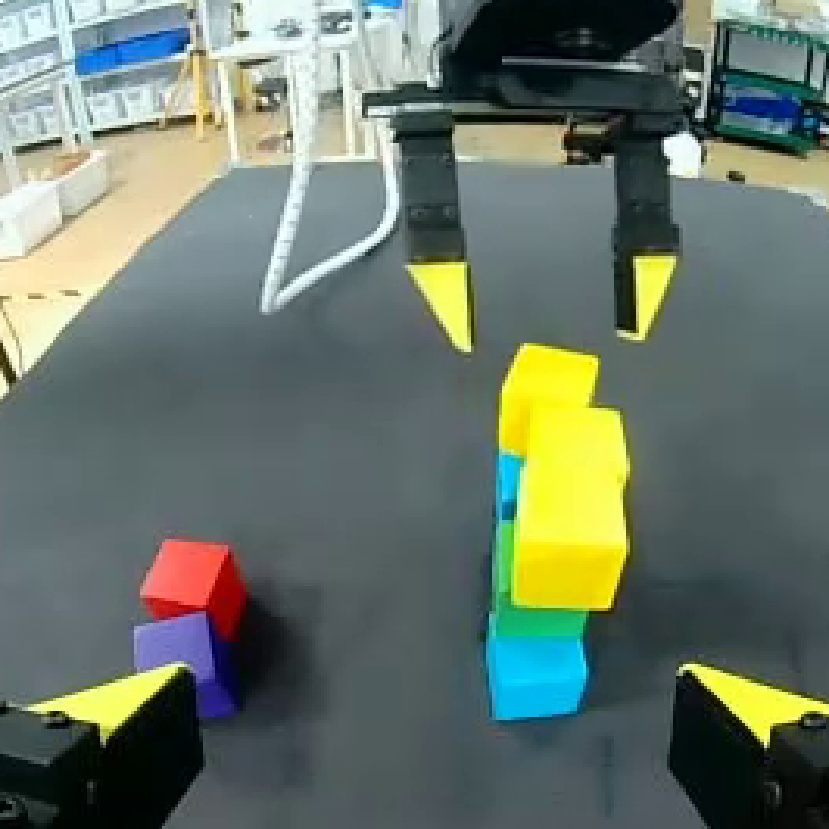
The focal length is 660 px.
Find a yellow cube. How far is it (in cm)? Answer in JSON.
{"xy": [568, 515], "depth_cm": 18.1}
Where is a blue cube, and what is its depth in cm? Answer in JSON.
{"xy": [534, 671], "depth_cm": 20.9}
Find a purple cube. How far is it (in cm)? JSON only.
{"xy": [179, 640], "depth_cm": 21.4}
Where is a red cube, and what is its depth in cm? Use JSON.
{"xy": [194, 578], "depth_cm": 23.6}
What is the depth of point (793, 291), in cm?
46.2
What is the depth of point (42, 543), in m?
0.282
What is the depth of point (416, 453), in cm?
33.2
